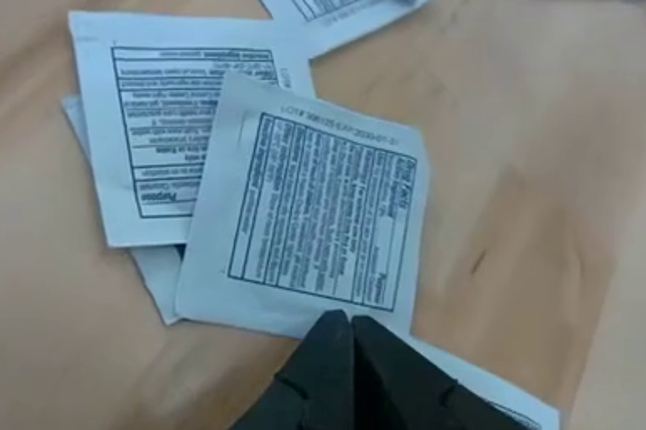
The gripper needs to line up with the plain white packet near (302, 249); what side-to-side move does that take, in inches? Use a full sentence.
The side-to-side move that centers the gripper on the plain white packet near (302, 249) is 0.4 in to the left.
